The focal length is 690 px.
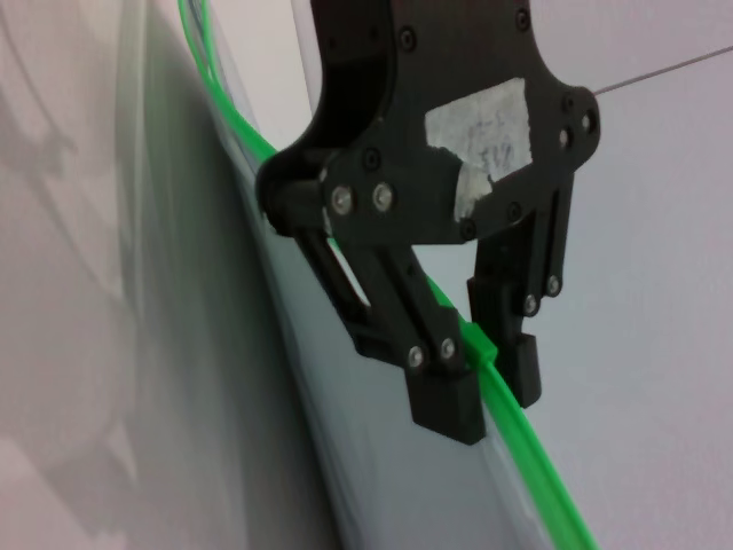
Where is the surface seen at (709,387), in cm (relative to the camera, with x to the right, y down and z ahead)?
(20.3, 6.7, 42.4)

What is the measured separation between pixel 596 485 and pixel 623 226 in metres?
0.175

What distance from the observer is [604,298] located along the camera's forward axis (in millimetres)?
461

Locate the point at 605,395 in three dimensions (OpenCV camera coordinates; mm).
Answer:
(145, 75, 437)

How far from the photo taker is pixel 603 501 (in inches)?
16.28

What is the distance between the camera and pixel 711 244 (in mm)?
458

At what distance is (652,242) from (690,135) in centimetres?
8.8

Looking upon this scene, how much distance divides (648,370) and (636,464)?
0.059 meters

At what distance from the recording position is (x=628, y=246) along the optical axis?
472 millimetres

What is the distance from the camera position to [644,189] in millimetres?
486

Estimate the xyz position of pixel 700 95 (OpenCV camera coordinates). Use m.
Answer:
(0.235, -0.130, 0.505)

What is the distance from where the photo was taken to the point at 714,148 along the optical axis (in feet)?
1.596

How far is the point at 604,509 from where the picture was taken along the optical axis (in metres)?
0.412

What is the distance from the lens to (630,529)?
404 mm

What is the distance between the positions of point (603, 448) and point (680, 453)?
44 millimetres

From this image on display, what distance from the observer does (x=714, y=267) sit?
451mm

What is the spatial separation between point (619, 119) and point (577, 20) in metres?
0.095
